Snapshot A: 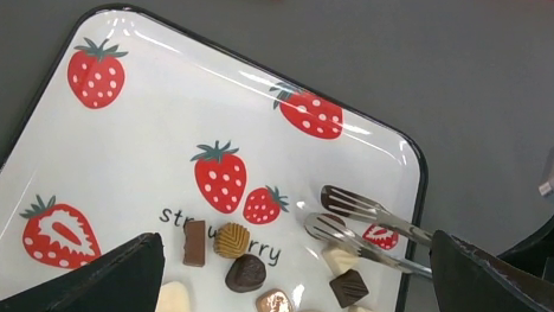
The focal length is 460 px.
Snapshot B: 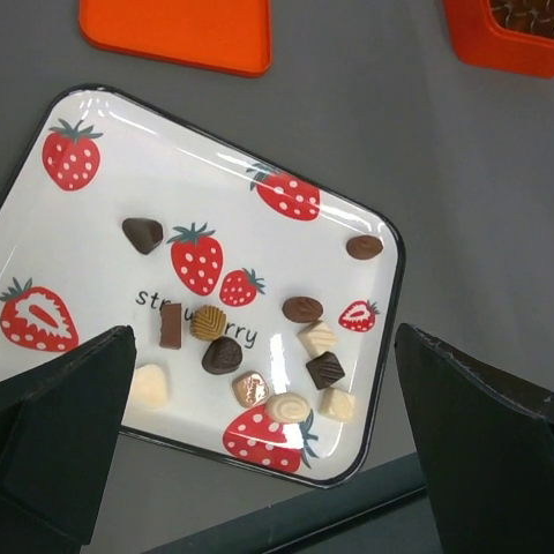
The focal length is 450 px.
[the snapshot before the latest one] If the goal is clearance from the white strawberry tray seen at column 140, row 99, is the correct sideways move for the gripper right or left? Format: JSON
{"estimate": "right"}
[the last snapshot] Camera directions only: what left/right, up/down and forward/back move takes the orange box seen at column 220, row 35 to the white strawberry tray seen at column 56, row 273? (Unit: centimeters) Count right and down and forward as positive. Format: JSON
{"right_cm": -12.0, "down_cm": 24.2, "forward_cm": -10.2}
